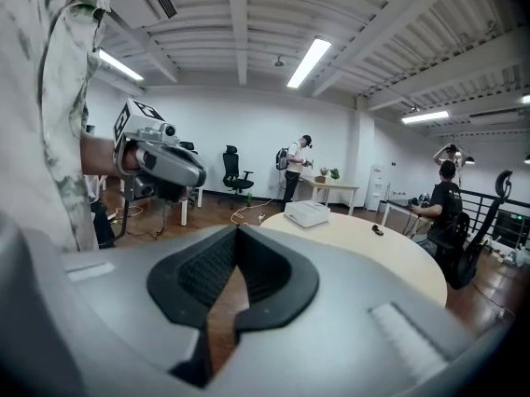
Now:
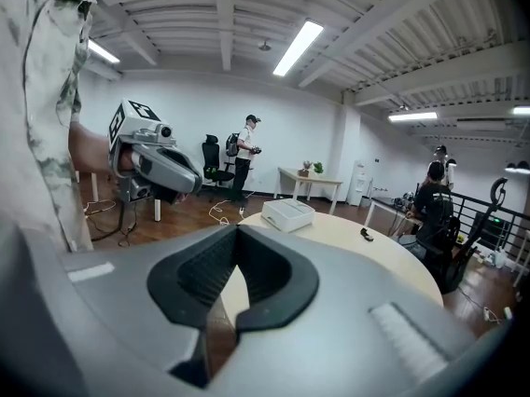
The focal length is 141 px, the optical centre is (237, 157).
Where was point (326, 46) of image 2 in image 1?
[335, 56]
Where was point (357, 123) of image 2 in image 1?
[371, 127]
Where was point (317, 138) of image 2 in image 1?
[333, 145]
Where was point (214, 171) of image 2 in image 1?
[234, 179]
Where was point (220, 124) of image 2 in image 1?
[238, 135]
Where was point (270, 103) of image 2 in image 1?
[285, 113]
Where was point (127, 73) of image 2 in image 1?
[149, 89]
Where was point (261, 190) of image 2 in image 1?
[280, 197]
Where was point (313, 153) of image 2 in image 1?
[329, 160]
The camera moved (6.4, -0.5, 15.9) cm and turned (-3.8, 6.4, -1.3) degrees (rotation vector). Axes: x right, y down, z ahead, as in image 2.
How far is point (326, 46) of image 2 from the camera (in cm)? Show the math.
Same point in image 1: (335, 56)
Lens distortion: too large to triangulate
Depth ≈ 172.9 cm
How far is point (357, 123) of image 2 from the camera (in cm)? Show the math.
Same point in image 1: (371, 127)
Lens distortion: too large to triangulate
Depth ≈ 285.1 cm
